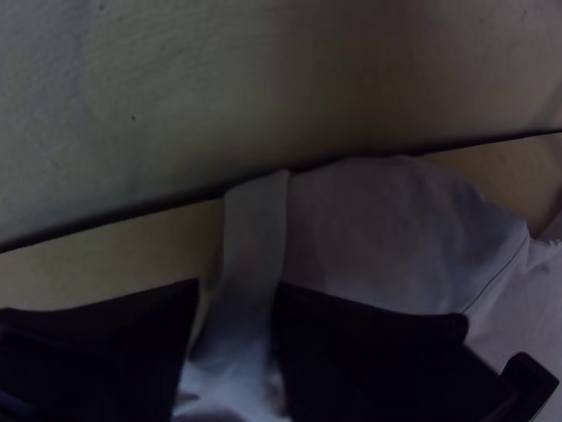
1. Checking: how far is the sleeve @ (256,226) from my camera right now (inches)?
4.5 in.
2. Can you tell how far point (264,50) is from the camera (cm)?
9.4 cm.
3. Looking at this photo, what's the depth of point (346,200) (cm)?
13.2 cm.
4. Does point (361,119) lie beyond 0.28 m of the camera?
No.
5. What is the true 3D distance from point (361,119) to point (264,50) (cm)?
7.5 cm.
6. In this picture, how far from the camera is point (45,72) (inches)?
2.4 in.
